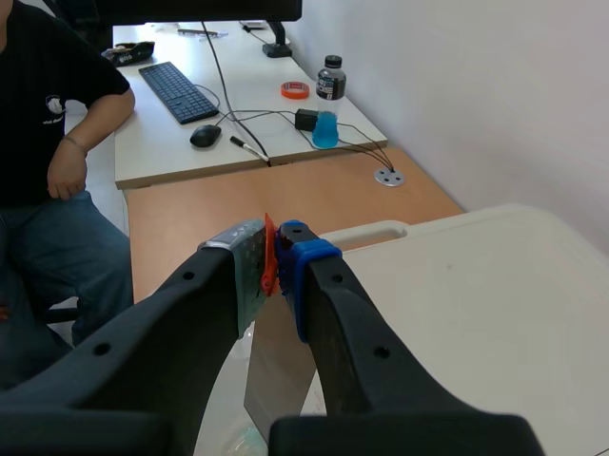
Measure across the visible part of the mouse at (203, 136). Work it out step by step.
Real size ~ 6.5 cm
Edges: (191, 136), (218, 136)
Apparent size = 218 - 191 = 27 px
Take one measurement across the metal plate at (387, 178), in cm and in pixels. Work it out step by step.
Real size ~ 7.6 cm
Edges: (374, 174), (405, 180)
Apparent size = sqrt((405 - 374)**2 + (180 - 174)**2) = 32 px
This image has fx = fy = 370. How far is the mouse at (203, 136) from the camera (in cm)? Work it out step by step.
Distance from the camera = focal length * real size / apparent size = 370 * 6.5 / 27 = 89.1 cm
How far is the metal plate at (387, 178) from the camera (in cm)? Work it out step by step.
Distance from the camera = focal length * real size / apparent size = 370 * 7.6 / 32 = 87.9 cm
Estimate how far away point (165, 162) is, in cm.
87.8
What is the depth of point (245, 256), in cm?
11.0
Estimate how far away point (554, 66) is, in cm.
57.9
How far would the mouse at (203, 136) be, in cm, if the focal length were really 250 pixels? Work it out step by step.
Distance from the camera = focal length * real size / apparent size = 250 * 6.5 / 27 = 60.2 cm
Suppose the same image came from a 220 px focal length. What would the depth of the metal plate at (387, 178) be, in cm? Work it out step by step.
Distance from the camera = focal length * real size / apparent size = 220 * 7.6 / 32 = 52.2 cm
